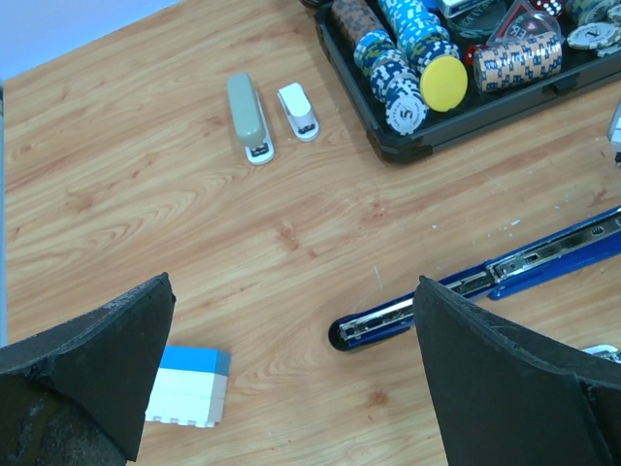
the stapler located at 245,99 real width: 0.032 meters.
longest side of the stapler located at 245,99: 0.107 meters.
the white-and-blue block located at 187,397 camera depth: 0.344 meters.
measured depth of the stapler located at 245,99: 0.442 meters.
